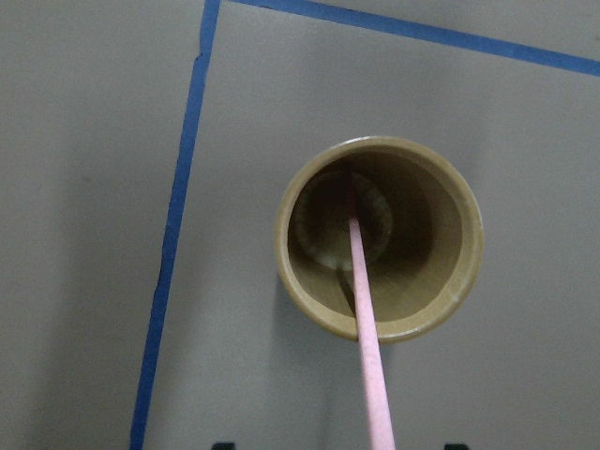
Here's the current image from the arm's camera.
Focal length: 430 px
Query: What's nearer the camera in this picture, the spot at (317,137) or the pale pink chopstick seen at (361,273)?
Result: the pale pink chopstick seen at (361,273)
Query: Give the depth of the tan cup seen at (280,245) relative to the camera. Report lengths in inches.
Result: 6.8 inches
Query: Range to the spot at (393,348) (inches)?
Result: 12.1 inches
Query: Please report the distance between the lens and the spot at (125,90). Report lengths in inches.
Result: 11.3 inches
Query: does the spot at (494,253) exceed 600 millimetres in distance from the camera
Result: no
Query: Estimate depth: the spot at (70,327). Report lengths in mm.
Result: 298 millimetres
